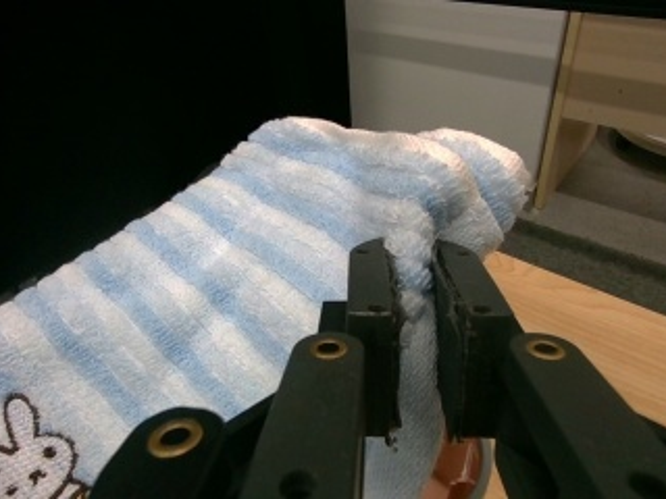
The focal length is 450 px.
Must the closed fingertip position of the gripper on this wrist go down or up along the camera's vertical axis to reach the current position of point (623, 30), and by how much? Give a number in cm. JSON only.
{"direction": "up", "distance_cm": 52.4}

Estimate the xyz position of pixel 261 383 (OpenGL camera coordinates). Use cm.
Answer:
(-1.5, -2.9, -10.0)

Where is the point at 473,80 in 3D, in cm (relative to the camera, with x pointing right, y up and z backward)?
(40.4, 48.7, -126.5)

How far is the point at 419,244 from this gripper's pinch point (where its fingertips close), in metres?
0.01

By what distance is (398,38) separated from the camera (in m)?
1.32

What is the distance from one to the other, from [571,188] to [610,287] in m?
0.45

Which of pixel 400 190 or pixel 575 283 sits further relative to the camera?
pixel 575 283

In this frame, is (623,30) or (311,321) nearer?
(311,321)

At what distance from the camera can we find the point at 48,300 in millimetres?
116

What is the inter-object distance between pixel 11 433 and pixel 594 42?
131.1 cm

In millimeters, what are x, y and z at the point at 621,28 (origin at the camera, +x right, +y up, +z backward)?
(678, 522, -1004)

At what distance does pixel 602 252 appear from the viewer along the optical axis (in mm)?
1244

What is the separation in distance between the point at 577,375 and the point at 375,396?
0.107 ft

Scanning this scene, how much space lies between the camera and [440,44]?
4.129 ft

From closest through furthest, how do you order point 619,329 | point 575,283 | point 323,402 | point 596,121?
1. point 323,402
2. point 619,329
3. point 575,283
4. point 596,121

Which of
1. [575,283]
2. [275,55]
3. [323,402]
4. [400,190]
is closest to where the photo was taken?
[323,402]

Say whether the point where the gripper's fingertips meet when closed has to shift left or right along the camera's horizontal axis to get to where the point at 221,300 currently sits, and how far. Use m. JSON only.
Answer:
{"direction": "left", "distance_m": 0.046}

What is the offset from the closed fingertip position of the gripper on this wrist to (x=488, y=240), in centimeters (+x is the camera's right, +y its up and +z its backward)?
(2.6, 0.9, -1.5)

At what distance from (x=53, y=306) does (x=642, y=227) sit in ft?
5.00

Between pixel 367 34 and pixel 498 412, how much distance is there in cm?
146.5

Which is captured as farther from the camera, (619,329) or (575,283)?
(575,283)

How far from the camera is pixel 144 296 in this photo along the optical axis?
118mm

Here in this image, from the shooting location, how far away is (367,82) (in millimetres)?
1475

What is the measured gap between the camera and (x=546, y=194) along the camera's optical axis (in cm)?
137.4

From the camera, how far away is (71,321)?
111mm

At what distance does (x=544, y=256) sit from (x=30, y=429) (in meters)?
1.35

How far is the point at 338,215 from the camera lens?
133mm
